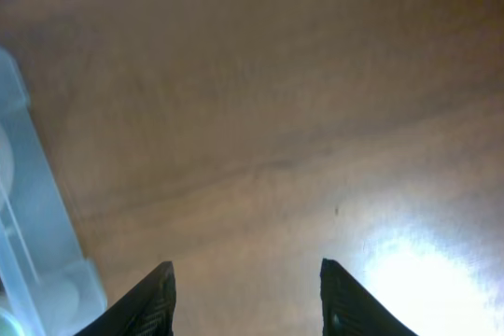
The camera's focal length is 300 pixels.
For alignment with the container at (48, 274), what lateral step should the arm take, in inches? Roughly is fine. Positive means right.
-8
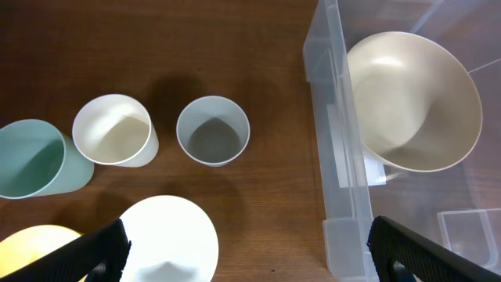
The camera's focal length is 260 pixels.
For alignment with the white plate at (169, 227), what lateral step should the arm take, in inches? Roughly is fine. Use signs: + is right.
-4
